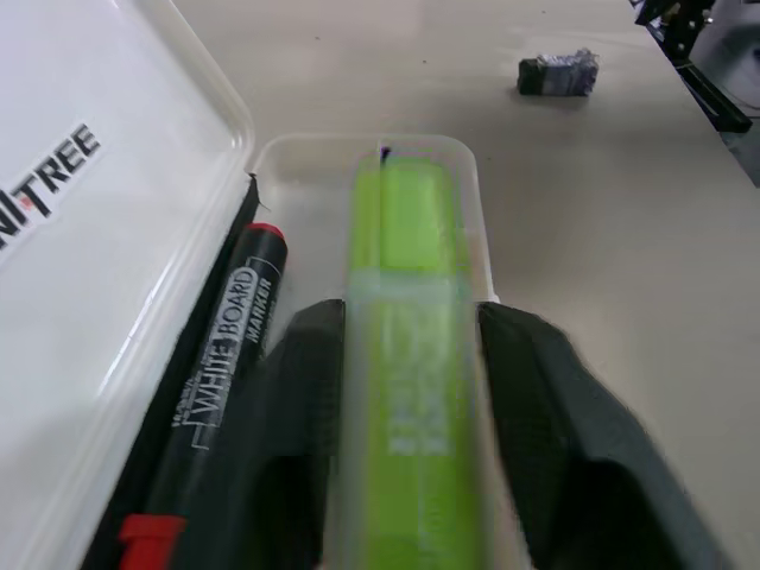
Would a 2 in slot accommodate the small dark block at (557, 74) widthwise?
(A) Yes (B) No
(A)
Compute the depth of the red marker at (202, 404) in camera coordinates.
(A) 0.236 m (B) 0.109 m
(B)
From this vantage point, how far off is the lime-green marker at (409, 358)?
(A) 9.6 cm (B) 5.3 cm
(A)
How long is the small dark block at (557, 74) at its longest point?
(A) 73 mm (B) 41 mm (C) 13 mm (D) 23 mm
(B)
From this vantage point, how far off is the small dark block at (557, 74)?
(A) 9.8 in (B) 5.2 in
(A)
